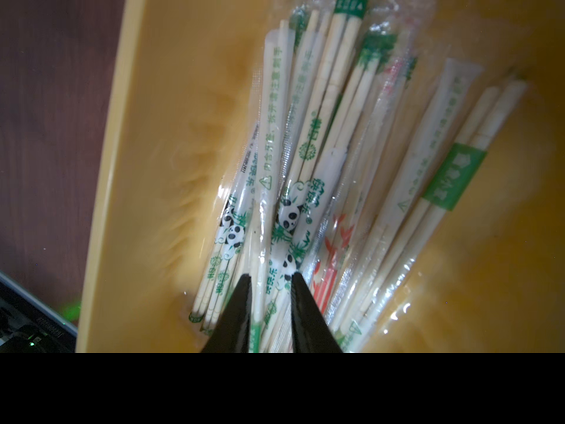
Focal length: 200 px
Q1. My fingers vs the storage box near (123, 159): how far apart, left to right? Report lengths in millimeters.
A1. left by 54 mm

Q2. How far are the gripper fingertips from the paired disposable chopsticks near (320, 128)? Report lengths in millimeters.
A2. around 74 mm

